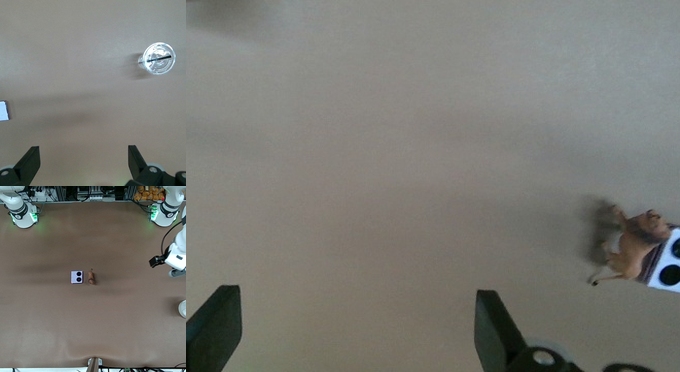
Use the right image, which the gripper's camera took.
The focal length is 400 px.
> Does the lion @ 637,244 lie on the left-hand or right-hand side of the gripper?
Right
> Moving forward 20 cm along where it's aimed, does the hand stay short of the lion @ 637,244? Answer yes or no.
Yes
